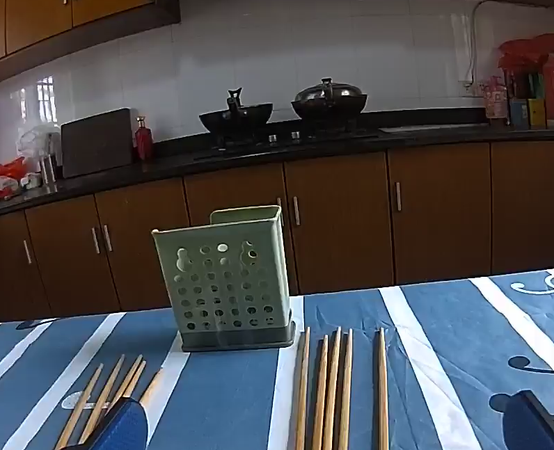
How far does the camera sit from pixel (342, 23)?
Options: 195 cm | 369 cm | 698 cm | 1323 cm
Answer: 195 cm
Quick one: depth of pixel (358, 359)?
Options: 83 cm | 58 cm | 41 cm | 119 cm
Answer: 41 cm
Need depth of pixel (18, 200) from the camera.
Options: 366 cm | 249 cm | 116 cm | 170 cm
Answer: 170 cm
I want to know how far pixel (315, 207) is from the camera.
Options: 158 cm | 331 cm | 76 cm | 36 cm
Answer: 158 cm
